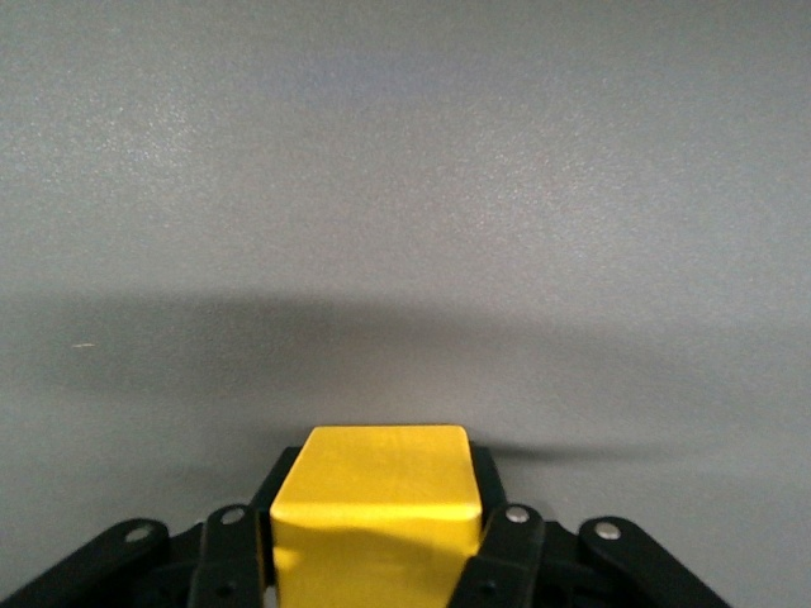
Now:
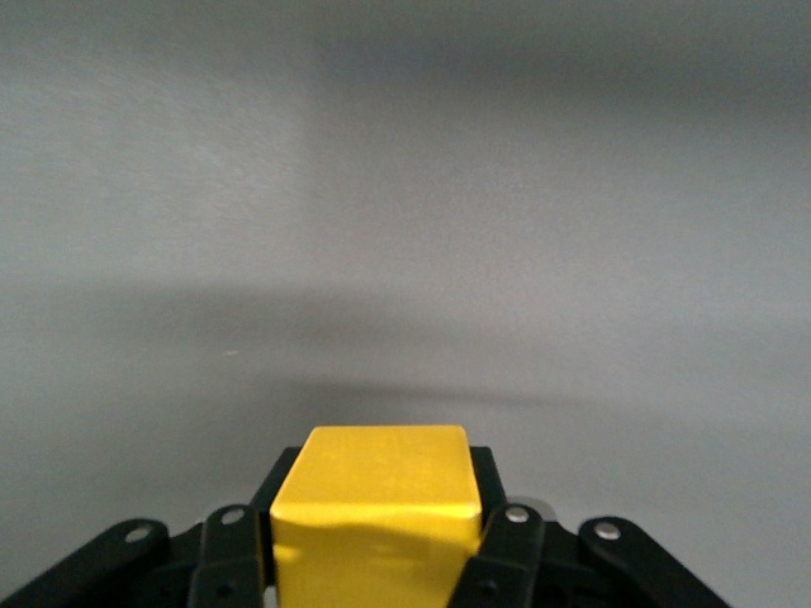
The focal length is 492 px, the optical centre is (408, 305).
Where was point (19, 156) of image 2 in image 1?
out of view
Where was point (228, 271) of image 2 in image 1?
[81, 194]
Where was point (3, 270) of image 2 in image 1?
out of view
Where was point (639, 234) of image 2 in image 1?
[770, 128]
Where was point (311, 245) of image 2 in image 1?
[220, 147]
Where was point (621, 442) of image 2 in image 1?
[739, 478]
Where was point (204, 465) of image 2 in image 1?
[47, 524]
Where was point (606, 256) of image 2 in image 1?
[715, 165]
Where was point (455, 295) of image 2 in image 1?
[464, 232]
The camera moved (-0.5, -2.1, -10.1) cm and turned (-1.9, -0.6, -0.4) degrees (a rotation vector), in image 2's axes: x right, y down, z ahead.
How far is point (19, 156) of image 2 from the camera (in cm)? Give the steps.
In image 1: out of view, so can't triangulate
Depth by eye: about 23.7 cm
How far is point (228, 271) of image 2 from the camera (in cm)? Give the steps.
In image 1: (81, 194)
Lens distortion: small
Corrected for the turn = (81, 194) rotated by (1.9, 0.6, 0.4) degrees = (87, 175)
Disparity in x = 87 - 228 = -141 px
Pixels from centre = 87 - 408 = -321 px
Depth = (focal length * move right - pixels from centre * move ahead) / disparity = (492 * (-0.5) - (-321) * (-10.1)) / (-141) = (-246 - 3242.1) / (-141) = -3488.1 / (-141) = 24.7 cm
